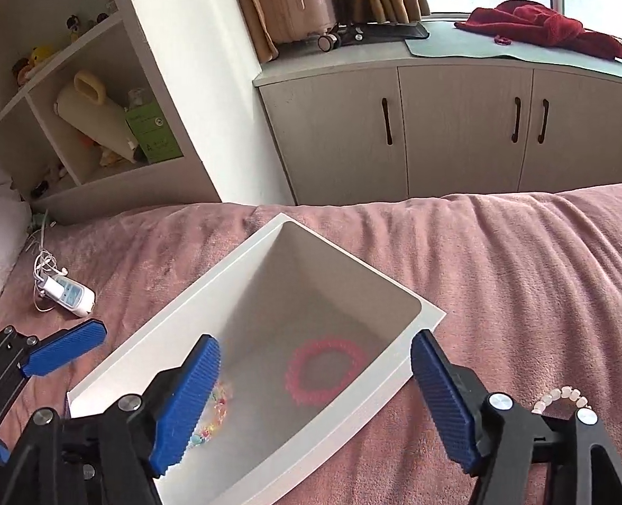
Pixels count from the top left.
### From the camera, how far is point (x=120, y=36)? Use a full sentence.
From the lens, point (x=120, y=36) is about 444 mm away.

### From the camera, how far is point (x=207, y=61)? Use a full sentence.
From the lens, point (x=207, y=61) is about 537 mm away.

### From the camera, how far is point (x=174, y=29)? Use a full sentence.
From the lens, point (x=174, y=29) is about 426 mm away.

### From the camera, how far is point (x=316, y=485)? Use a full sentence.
From the lens, point (x=316, y=485) is about 219 mm away.

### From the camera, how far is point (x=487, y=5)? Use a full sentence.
From the lens, point (x=487, y=5) is about 882 mm away.

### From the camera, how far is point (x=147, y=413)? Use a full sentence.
From the lens, point (x=147, y=413) is about 75 mm away.

